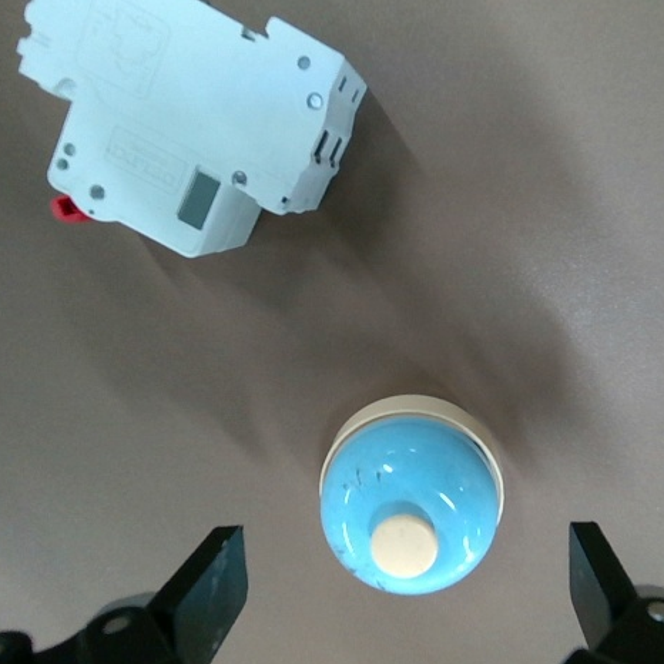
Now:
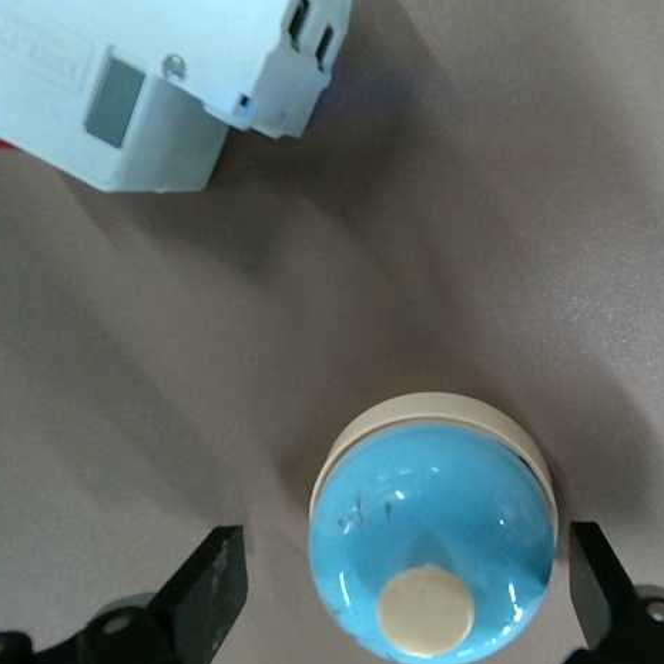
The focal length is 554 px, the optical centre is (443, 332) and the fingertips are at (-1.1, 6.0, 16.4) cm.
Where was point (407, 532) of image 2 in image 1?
[392, 492]
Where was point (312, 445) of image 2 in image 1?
[322, 433]
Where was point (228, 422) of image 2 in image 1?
[259, 415]
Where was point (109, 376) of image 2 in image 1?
[167, 381]
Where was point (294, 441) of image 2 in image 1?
[308, 429]
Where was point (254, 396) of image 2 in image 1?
[279, 396]
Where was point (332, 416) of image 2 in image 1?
[338, 412]
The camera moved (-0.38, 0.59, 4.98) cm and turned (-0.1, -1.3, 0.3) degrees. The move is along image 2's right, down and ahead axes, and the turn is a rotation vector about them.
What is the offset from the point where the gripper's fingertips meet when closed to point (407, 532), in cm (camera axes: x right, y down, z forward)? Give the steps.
Match in image 1: (392, 492)
Lens distortion: small
Without the rotation = (392, 492) rotated by (0.1, 1.3, -0.3) degrees = (406, 491)
Parallax in y = 491 - 532 = -41 px
Pixels from centre = 491 - 332 = 159 px
Depth = (focal length * move down - pixels from centre * move ahead) / parallax = (554 * 0.59 - 159 * 4.98) / (-41) = (326.86 - 791.82) / (-41) = -464.96 / (-41) = 11.3 cm
Right of the camera = (x - centre x) * depth / focal length = (407 - 443) * 11.3 / 554 = -0.7 cm
Down from the camera = (y - centre y) * depth / focal length = (532 - 332) * 11.3 / 554 = 4.1 cm
Offset = (right, down, depth) - fingertips = (-0.7, 4.1, 11.3) - (-1.1, 6.0, 16.4) = (0.4, -1.9, -5.1) cm
Between the fingers? no
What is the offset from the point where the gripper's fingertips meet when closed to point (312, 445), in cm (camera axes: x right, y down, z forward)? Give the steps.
Match in image 1: (322, 433)
Lens distortion: small, but the shift is too small to rely on once the turn is undone
Depth by eye ~ 14.7 cm
Right of the camera = (x - centre x) * depth / focal length = (312 - 443) * 14.7 / 554 = -3.5 cm
Down from the camera = (y - centre y) * depth / focal length = (445 - 332) * 14.7 / 554 = 3.0 cm
Offset = (right, down, depth) - fingertips = (-3.5, 3.0, 14.7) - (-1.1, 6.0, 16.4) = (-2.4, -3.0, -1.7) cm
Between the fingers? no
